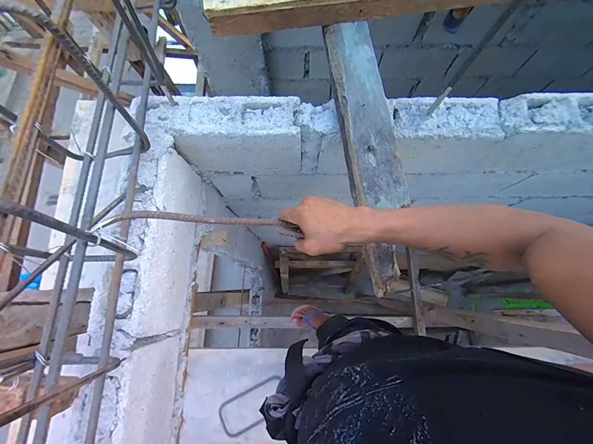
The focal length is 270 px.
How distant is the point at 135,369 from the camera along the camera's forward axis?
18.63 inches

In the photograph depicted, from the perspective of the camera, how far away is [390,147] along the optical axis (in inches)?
19.92

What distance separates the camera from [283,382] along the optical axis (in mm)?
434

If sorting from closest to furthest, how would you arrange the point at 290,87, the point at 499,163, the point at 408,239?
the point at 408,239, the point at 499,163, the point at 290,87

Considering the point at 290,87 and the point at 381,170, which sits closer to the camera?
the point at 381,170

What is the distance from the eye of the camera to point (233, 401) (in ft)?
3.921

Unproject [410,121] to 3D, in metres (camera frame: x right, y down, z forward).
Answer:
(0.247, -0.219, 0.583)

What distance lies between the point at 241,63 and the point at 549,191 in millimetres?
1489

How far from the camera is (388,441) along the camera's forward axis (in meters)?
0.204

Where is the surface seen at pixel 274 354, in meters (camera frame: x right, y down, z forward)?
(-0.100, 0.593, 1.199)

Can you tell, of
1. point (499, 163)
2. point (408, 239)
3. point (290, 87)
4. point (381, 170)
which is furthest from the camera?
point (290, 87)

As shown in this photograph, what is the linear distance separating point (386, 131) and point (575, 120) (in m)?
0.433

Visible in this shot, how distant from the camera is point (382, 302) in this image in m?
2.045

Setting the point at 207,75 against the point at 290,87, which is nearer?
the point at 207,75

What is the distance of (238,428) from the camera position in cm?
116.3

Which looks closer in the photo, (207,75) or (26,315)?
(26,315)

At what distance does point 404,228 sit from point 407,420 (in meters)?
0.194

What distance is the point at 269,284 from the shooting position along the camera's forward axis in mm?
2707

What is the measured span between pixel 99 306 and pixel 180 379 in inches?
11.80

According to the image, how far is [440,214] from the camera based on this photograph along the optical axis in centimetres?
32.6

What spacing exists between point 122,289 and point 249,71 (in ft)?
4.600

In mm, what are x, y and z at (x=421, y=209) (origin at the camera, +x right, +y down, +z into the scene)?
(157, -16, 336)

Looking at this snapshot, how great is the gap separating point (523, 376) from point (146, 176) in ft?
2.036
